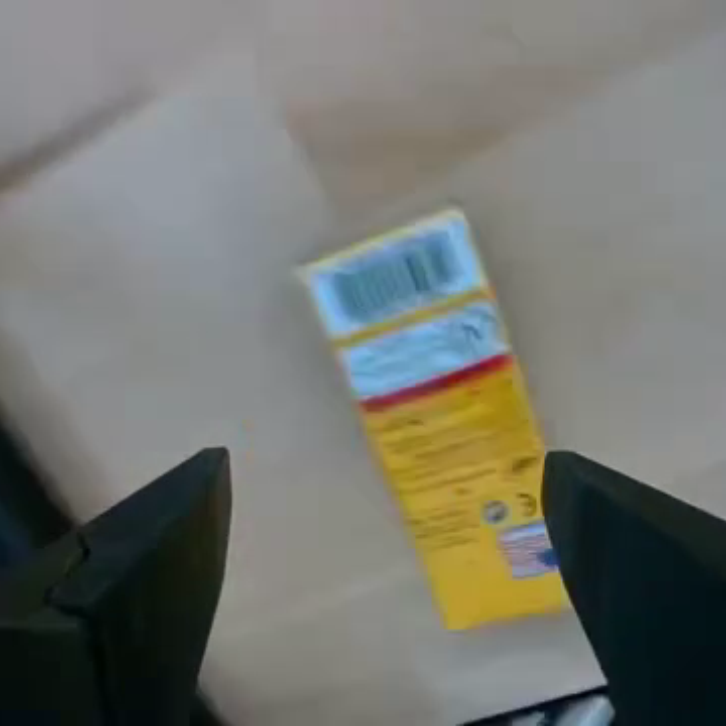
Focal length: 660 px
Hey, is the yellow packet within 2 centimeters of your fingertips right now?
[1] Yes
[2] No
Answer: 2
